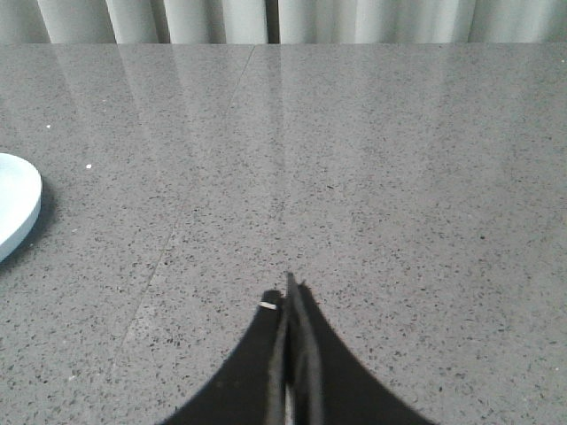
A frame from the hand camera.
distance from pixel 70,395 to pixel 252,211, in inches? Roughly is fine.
around 7 inches

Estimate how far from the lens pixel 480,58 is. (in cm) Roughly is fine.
around 59 centimeters

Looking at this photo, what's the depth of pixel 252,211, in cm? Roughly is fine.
around 36 centimeters

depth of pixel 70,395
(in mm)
around 242 millimeters

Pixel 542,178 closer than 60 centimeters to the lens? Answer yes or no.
yes

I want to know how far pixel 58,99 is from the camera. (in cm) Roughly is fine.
around 54 centimeters

